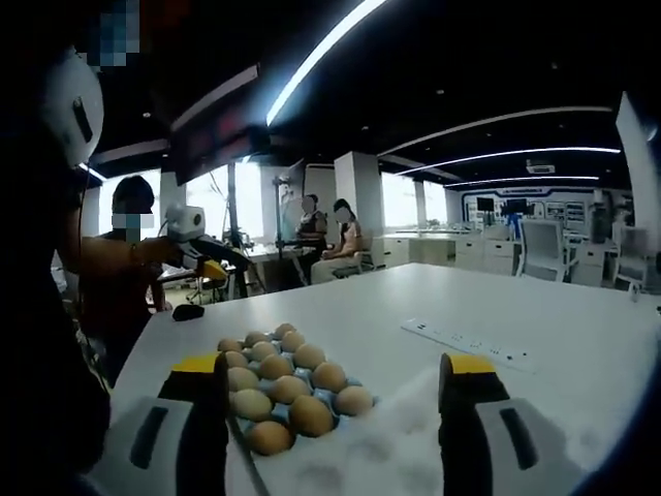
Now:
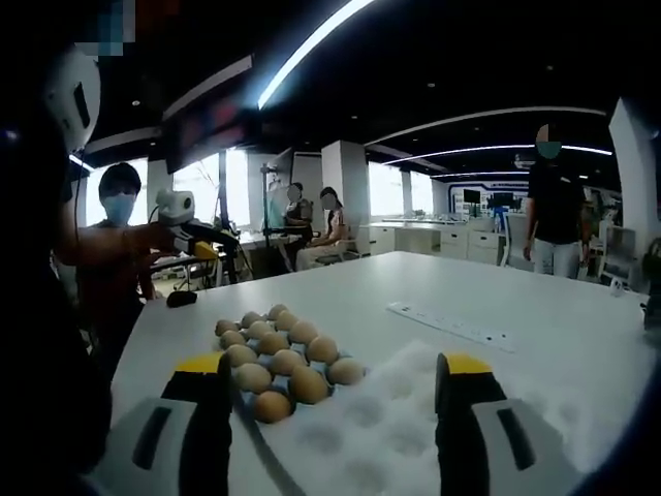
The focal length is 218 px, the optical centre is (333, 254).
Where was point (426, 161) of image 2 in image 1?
[438, 170]
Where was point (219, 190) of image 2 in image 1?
[228, 203]
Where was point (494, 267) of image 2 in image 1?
[509, 277]
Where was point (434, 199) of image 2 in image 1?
[447, 209]
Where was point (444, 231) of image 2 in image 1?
[459, 241]
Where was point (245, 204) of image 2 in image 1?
[258, 216]
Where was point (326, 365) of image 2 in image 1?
[333, 392]
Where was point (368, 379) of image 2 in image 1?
[377, 410]
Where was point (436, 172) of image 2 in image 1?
[449, 180]
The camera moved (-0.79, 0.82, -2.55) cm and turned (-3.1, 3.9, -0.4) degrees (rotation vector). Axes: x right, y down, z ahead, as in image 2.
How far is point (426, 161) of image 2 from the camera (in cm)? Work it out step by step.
Same point in image 1: (438, 170)
Lens distortion: too large to triangulate
Depth: about 568.4 cm
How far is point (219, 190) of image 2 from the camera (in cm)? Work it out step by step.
Same point in image 1: (228, 203)
Lens distortion: too large to triangulate
Depth: about 77.9 cm
